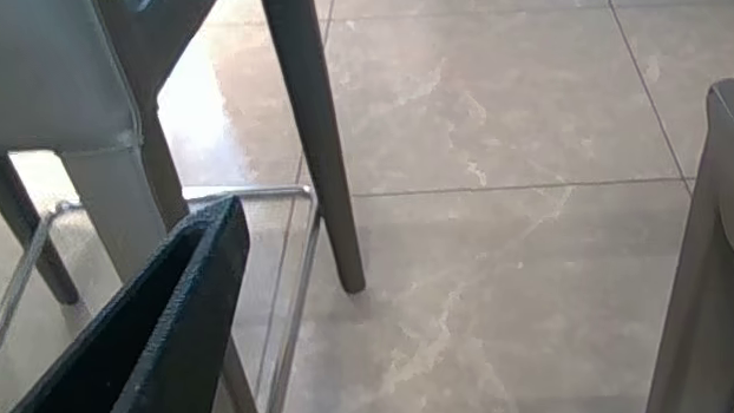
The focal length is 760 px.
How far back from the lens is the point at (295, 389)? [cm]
About 91.6 centimeters.
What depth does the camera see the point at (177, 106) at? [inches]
The point at (177, 106) sits about 56.6 inches away.
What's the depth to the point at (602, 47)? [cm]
About 142.2 centimeters.
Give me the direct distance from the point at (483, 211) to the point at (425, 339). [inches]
9.8 inches or so.
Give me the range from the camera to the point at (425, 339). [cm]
Depth: 94.5 centimeters.
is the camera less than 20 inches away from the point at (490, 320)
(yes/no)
no
